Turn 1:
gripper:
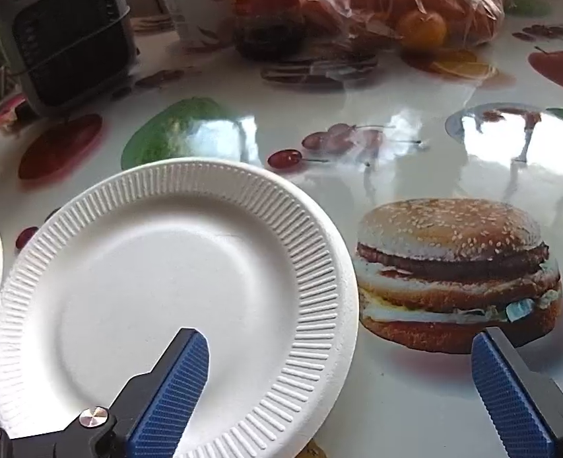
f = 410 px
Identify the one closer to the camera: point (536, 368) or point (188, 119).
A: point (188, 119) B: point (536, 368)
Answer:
B
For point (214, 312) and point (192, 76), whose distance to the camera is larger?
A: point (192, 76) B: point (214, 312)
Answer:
A
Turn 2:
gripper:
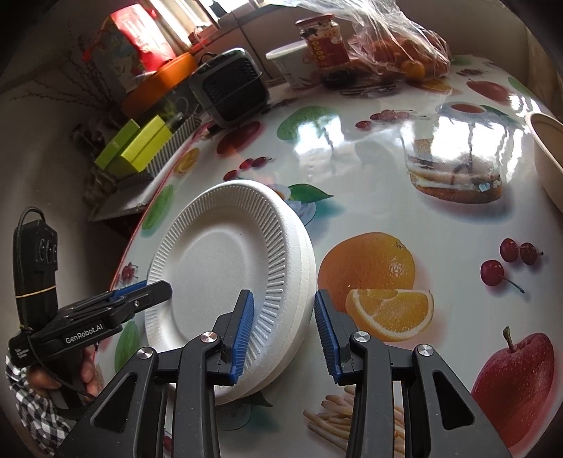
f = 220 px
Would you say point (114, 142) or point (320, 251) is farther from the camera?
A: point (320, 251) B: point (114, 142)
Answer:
B
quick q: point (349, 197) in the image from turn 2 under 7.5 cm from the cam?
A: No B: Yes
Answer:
A
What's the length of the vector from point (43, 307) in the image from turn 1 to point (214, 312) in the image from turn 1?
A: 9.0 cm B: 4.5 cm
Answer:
A
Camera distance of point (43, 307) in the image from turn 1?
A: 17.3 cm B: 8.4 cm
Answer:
A
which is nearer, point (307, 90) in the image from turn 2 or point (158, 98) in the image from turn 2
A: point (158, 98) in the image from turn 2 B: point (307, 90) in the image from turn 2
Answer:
B
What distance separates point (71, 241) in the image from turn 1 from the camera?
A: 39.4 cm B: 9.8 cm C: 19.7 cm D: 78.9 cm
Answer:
C
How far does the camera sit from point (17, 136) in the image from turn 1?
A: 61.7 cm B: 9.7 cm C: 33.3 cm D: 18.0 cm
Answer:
C
